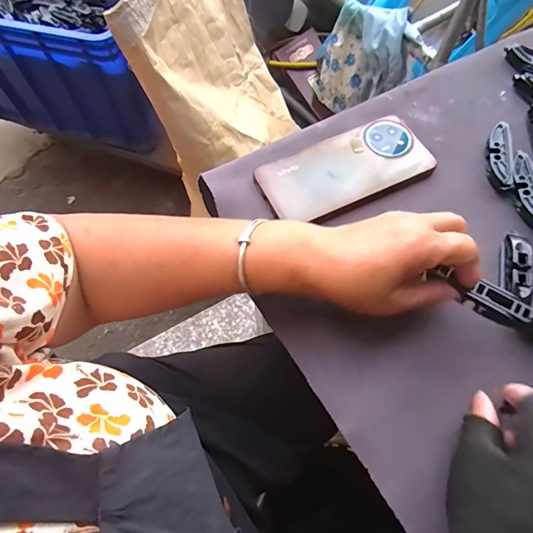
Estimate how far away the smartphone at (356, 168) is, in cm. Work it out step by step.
Opposite edges: (268, 202), (419, 140)
Real span parallel to the image plane ~ 15.9 cm
Span in pixels = sqrt((419 - 268)**2 + (202 - 140)**2) = 163 px
Focal length ~ 400 px
Depth = focal length * real span / span in pixels = 400 * 15.9 / 163 = 39.0 cm
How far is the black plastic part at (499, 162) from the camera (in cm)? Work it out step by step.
Opposite edges: (500, 121), (503, 193)
Real span parallel to the image plane ~ 7.0 cm
Span in pixels = sqrt((503 - 500)**2 + (193 - 121)**2) = 72 px
Depth = focal length * real span / span in pixels = 400 * 7.0 / 72 = 38.9 cm
